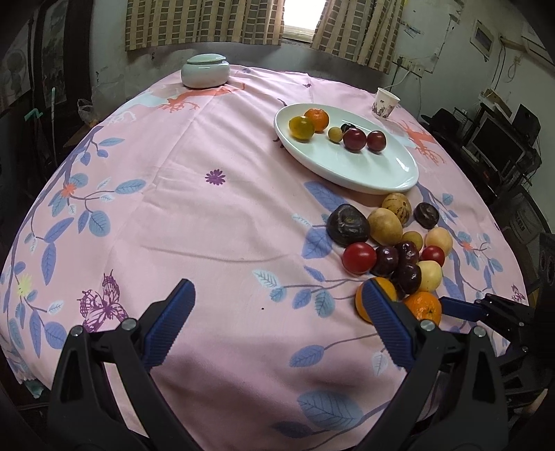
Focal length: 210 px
estimated 3D distance, pixel (x=325, y=334) to pixel (x=325, y=200) = 15.7 cm.
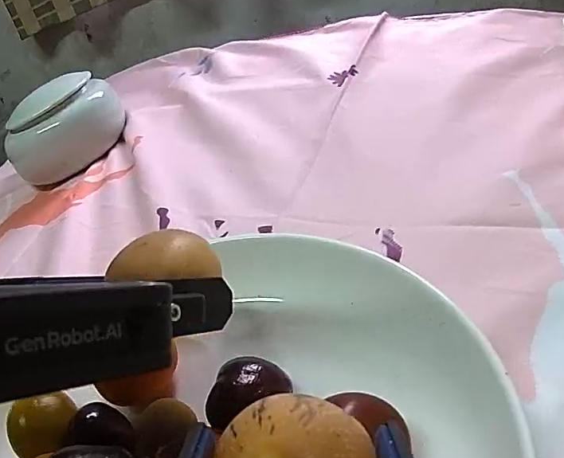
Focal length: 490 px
estimated 3D distance, pixel (x=52, y=307) to pixel (x=283, y=78) = 43.0 cm.
